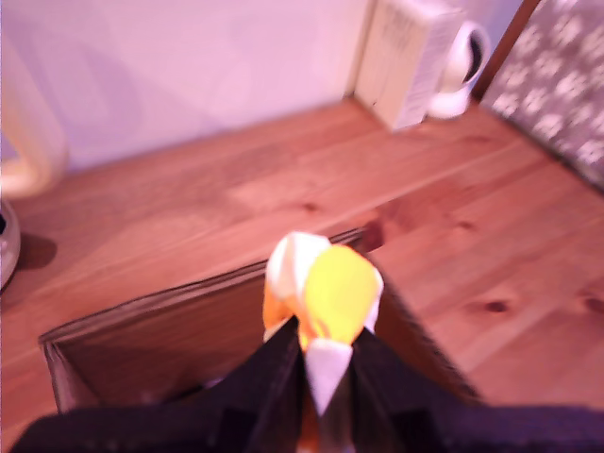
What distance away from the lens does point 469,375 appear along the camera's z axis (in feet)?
1.203

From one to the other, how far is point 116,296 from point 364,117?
39.5 cm

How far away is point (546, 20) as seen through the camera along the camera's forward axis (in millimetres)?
570

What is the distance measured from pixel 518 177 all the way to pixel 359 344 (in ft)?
1.718

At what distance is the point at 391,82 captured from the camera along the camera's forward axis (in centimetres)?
54.8

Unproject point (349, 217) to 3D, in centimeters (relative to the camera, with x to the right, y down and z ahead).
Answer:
(4.9, -1.4, 46.6)

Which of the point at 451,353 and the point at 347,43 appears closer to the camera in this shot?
the point at 451,353

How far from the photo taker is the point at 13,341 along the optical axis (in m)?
0.338

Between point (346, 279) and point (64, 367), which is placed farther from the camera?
point (64, 367)

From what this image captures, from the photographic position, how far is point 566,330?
407 mm

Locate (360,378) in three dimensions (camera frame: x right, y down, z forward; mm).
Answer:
(12, 32, 91)

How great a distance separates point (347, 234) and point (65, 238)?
305 mm

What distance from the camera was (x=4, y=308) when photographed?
13.95 inches

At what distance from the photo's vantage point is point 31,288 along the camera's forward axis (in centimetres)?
36.8

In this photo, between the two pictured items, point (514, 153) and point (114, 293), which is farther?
point (514, 153)

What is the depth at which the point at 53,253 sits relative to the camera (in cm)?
39.3

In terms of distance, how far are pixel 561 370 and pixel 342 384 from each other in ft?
1.205
